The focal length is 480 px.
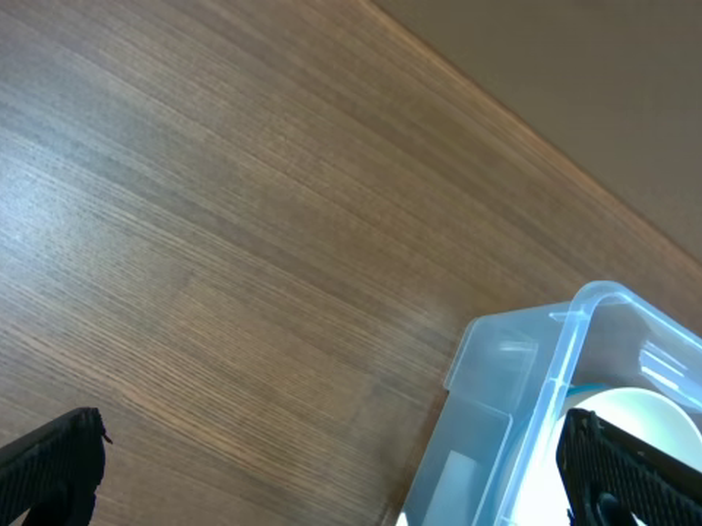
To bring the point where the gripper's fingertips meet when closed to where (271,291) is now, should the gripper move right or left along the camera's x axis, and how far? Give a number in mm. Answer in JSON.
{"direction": "left", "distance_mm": 56}

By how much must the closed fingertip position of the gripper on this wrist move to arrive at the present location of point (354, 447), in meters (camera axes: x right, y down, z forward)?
(0.007, 0.108, 0.269)

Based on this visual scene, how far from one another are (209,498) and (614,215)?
1.459ft

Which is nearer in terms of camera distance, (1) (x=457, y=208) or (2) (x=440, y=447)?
(2) (x=440, y=447)

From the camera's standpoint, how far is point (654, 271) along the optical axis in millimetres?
488

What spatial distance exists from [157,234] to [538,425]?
0.274 m

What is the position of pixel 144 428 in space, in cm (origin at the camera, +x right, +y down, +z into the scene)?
(-14.1, 11.3, 31.6)

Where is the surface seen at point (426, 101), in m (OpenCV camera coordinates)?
(0.066, -0.143, 0.422)

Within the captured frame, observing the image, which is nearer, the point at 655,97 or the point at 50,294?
the point at 50,294

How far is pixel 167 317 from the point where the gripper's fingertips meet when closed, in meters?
0.265

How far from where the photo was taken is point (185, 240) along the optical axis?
0.339 metres

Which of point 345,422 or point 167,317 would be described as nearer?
point 167,317

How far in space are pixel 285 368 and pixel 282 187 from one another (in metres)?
0.139

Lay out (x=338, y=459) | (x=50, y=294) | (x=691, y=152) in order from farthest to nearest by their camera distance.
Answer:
1. (x=691, y=152)
2. (x=338, y=459)
3. (x=50, y=294)

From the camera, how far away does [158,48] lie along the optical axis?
1.144 feet

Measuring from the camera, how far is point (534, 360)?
0.980 feet

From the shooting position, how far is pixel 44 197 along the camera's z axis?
0.312 m

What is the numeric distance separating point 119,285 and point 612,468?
316 mm

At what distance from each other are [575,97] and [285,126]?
0.793ft

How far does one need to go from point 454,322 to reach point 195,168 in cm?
24.2

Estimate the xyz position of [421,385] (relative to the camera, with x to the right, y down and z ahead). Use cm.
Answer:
(5.7, 9.9, 38.9)

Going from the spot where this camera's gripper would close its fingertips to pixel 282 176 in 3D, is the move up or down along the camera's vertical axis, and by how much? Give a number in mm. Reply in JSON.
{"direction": "up", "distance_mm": 102}

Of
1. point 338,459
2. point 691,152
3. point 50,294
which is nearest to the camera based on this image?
point 50,294

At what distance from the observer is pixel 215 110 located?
0.358 metres

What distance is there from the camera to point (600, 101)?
391 millimetres

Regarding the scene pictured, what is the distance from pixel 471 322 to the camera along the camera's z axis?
41.0cm

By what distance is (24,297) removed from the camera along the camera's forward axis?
11.85 inches
